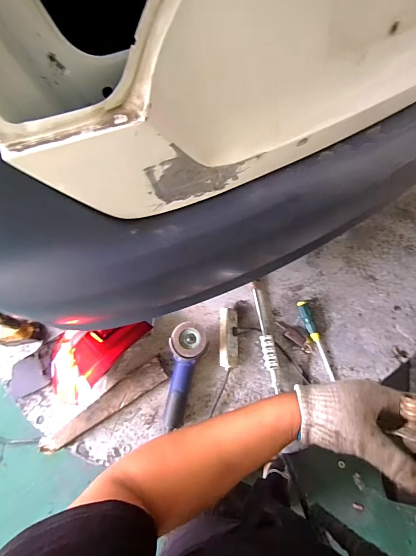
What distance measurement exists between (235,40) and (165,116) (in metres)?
0.105

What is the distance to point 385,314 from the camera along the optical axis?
1.008m

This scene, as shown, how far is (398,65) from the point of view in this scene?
43.1 cm

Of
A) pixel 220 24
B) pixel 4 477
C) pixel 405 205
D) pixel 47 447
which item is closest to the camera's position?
pixel 220 24

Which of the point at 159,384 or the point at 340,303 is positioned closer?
the point at 159,384

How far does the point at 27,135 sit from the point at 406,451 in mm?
465

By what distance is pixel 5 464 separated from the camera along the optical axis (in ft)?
4.470

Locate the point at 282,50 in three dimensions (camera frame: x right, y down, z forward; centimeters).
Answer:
(8.0, -24.3, 34.4)

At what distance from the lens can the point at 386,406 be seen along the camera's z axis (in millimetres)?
356

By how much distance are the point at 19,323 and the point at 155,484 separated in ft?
2.501

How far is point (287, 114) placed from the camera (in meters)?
0.394

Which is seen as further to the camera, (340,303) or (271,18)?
(340,303)

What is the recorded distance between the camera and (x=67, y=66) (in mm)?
299

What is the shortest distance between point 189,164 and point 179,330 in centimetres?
60.2

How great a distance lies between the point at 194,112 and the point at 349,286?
34.61 inches

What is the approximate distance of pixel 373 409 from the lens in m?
0.354

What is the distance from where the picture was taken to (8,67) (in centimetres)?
25.9

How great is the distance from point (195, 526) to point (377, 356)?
69.1 centimetres

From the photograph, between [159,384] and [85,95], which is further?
[159,384]

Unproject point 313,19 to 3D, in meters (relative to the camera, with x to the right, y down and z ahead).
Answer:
(0.109, -0.269, 0.334)

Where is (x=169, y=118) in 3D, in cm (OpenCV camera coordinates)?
(-3.7, -15.2, 30.7)

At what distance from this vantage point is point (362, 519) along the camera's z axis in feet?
4.027

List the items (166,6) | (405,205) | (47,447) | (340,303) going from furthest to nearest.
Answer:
(405,205)
(340,303)
(47,447)
(166,6)
